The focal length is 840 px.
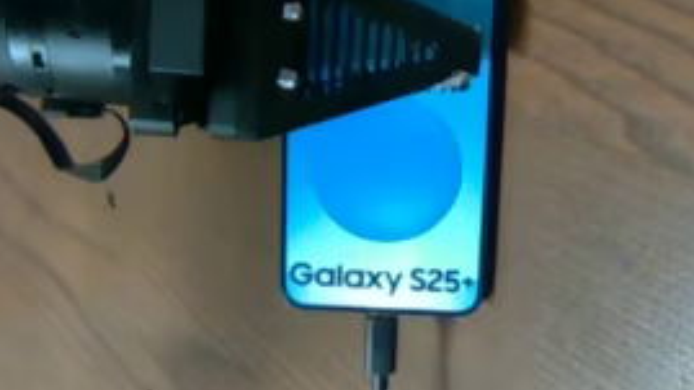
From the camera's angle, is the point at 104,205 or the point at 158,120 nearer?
the point at 158,120

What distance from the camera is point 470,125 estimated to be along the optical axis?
0.972 feet

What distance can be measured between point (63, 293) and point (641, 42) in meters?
0.491

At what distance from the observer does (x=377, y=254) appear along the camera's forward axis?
1.020 feet

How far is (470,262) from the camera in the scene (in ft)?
1.000

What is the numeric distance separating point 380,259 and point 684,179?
0.380 feet

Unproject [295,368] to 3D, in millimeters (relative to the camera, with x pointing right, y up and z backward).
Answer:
(-22, -84, -422)

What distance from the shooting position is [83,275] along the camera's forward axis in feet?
1.983

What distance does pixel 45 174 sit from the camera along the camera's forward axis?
637mm

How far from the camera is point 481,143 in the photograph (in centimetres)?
29.7

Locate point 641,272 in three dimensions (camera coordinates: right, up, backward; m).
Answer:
(0.096, -0.025, -0.260)

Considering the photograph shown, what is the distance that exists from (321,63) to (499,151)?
7.3cm

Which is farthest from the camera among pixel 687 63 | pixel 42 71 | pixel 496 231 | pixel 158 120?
pixel 496 231

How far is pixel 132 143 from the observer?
52.9 centimetres

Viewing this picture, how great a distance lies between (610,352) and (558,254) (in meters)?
0.038

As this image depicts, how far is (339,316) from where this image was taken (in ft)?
1.280

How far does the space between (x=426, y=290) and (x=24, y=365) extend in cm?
49.2

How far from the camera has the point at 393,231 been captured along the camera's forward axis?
1.011 ft

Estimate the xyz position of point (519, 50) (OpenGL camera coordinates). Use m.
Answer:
(0.062, 0.051, -0.292)

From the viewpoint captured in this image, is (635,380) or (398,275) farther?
(398,275)

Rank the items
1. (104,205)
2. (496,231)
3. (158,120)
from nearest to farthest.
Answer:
(158,120), (496,231), (104,205)

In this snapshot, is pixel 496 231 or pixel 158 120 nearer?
pixel 158 120

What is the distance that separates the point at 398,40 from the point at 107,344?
0.384 meters
